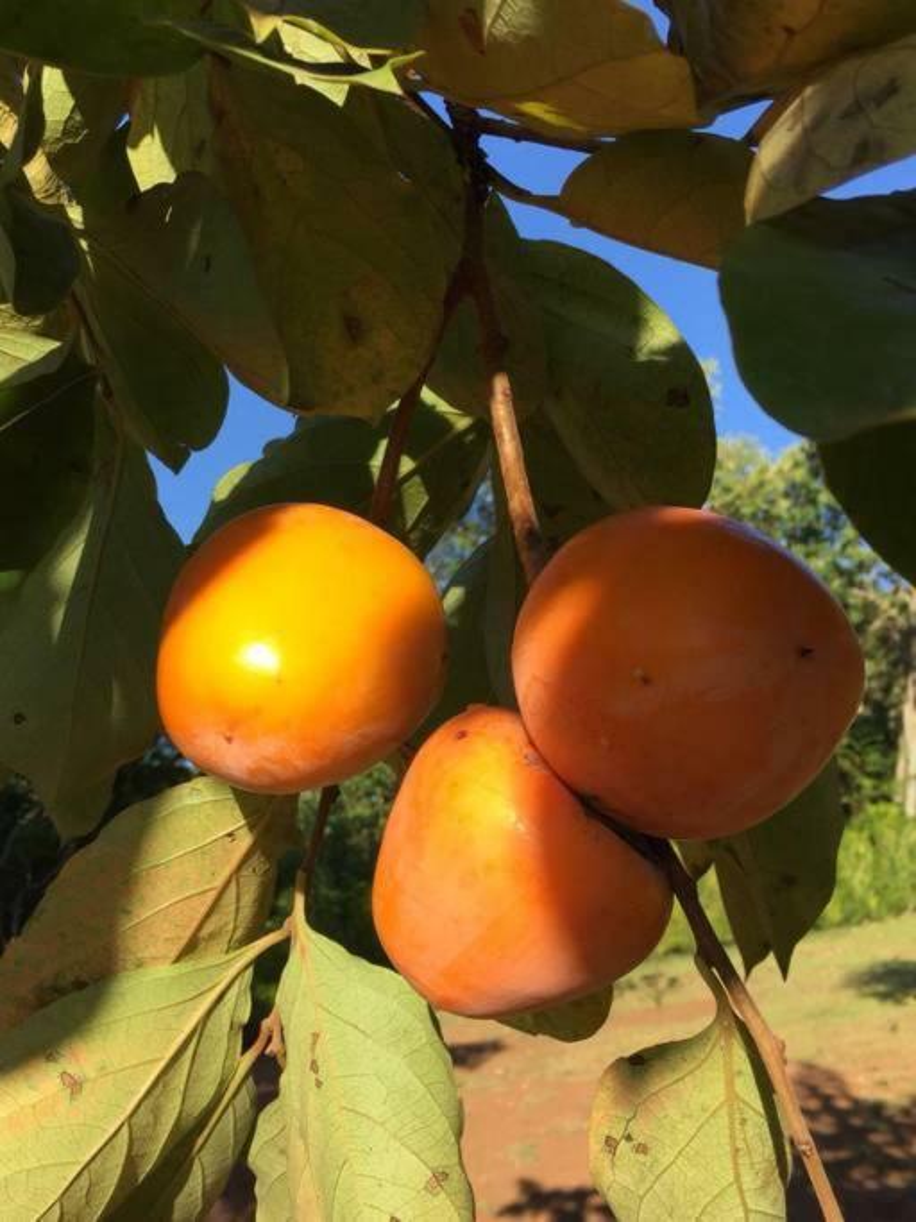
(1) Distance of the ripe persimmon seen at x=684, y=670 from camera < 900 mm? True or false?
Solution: true
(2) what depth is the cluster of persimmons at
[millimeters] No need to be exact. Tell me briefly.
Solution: 392 mm, roughly.
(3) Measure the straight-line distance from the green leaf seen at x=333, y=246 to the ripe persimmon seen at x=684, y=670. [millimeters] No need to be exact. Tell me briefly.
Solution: approx 160 mm
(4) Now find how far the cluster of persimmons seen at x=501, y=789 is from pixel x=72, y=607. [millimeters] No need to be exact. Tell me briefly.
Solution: Roughly 181 mm in a straight line.
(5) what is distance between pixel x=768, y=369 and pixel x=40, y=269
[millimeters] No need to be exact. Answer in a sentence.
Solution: I get 190 mm.
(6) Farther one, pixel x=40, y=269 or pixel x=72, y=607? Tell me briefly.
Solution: Pixel x=72, y=607.
